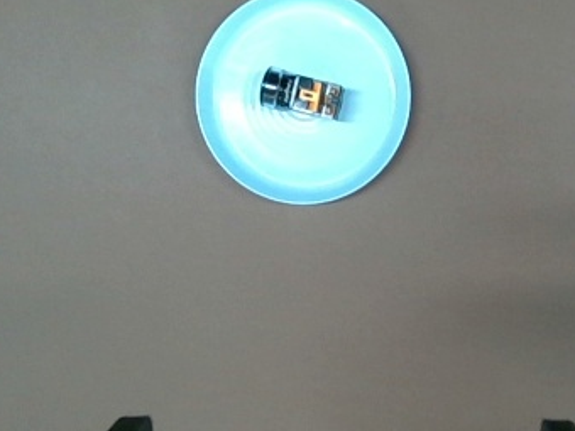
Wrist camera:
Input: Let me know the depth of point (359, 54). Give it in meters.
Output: 0.566 meters.
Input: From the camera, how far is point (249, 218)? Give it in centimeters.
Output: 60.1 centimeters.
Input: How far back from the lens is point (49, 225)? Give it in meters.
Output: 0.631 meters.
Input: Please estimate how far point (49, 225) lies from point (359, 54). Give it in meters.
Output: 0.319 meters.
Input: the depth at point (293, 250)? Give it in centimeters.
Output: 59.7 centimeters.
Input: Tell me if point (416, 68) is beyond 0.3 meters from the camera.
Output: Yes.
